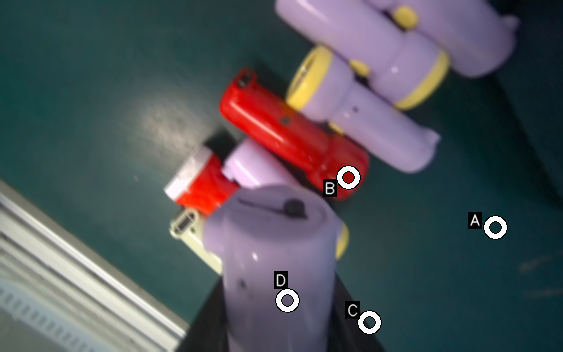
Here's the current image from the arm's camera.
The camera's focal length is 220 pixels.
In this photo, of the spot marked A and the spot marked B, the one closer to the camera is the spot marked B.
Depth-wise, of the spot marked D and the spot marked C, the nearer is the spot marked D.
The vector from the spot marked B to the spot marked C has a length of 203 mm.
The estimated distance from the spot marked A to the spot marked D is 289 mm.
